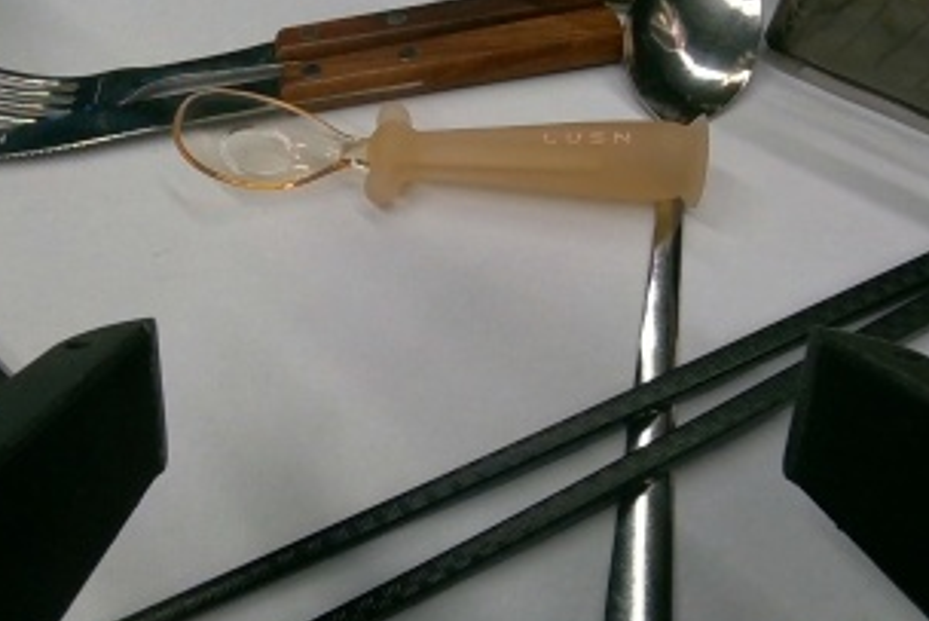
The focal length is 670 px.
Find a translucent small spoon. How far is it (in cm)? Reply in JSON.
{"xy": [252, 139], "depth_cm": 18.3}
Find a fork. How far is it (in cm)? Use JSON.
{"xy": [346, 56], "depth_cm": 18.9}
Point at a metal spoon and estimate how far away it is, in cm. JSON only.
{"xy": [695, 7], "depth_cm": 17.2}
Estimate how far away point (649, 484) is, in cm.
12.0
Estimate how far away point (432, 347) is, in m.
0.140
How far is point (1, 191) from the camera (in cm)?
18.4
